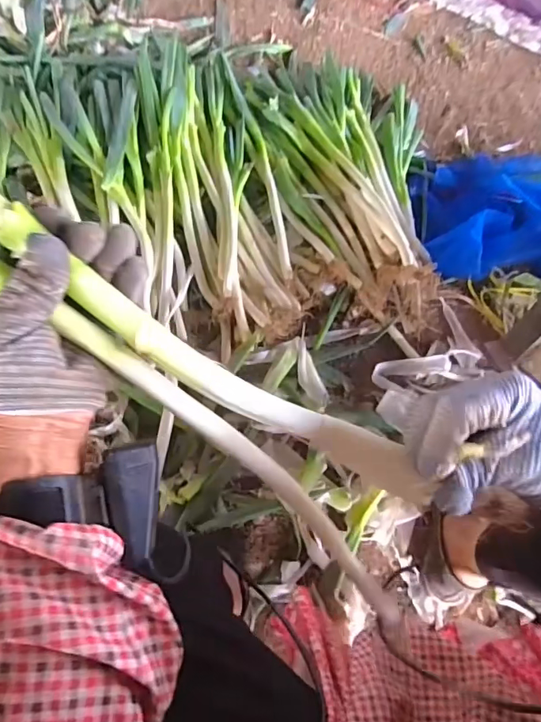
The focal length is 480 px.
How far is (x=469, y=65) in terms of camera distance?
1.289 meters

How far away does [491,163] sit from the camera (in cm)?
108.1

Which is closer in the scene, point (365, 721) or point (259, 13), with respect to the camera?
point (365, 721)

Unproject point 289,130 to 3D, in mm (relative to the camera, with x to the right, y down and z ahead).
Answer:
(41, -504, 1040)

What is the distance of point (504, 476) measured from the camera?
0.281 metres

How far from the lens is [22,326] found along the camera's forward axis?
257 mm

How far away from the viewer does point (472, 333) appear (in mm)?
953

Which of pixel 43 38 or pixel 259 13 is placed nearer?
pixel 43 38

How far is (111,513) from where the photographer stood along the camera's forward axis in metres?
0.281

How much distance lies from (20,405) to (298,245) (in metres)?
0.755

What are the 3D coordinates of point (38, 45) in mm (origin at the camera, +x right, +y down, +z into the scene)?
(-520, -706, 1065)

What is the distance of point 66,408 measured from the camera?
0.912 feet

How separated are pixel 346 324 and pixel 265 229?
25.1cm

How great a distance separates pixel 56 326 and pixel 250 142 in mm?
856

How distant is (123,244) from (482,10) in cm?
163.5

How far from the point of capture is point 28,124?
96.8cm

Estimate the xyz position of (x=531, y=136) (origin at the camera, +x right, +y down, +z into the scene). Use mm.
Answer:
(644, -552, 1171)

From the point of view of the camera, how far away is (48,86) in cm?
101.1

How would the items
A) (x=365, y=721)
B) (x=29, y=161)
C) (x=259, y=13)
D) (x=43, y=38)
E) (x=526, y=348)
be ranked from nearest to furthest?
1. (x=365, y=721)
2. (x=526, y=348)
3. (x=29, y=161)
4. (x=43, y=38)
5. (x=259, y=13)

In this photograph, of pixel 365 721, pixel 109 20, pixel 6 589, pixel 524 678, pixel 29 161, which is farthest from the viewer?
pixel 109 20

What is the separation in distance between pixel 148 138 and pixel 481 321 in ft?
2.515

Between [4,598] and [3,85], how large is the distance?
1.150m

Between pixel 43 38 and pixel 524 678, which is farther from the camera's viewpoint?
pixel 43 38
